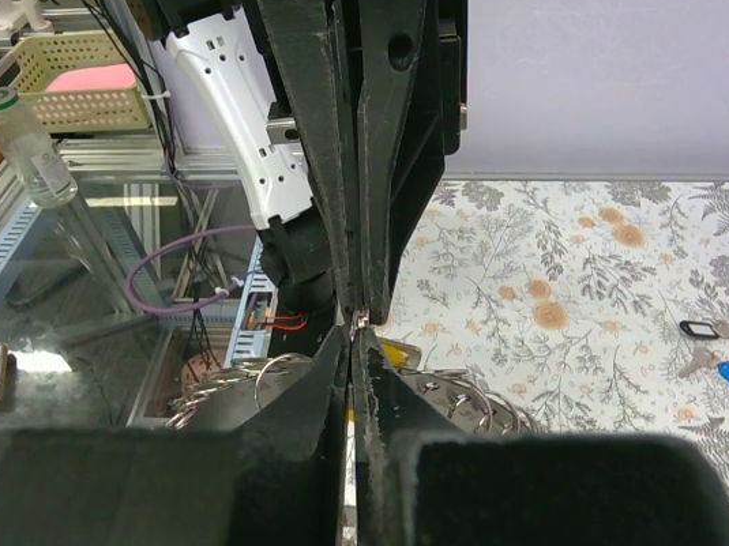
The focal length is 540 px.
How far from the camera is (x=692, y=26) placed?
0.67 metres

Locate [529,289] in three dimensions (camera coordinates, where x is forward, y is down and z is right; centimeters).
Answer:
(64.5, 2.0, 19.8)

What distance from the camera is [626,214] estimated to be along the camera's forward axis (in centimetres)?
72.4

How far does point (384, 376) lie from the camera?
105 millimetres

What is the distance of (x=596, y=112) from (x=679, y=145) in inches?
5.87

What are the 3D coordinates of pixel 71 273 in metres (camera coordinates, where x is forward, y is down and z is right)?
(0.691, 0.000, -0.385)

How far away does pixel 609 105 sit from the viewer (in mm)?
758

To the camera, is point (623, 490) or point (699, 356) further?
point (699, 356)

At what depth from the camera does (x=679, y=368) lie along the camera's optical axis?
566mm

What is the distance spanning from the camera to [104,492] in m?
0.03

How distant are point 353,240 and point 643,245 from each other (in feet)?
2.09

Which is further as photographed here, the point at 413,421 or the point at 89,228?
the point at 89,228

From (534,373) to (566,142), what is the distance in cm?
40.8

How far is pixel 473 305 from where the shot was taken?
0.63m

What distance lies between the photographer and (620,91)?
74.1 cm

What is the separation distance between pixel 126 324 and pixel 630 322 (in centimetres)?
58.8

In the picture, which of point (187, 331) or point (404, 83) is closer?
point (404, 83)

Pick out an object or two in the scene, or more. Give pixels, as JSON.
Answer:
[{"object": "clear bottle", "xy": [32, 147]}, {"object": "glass shelf", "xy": [81, 307]}]
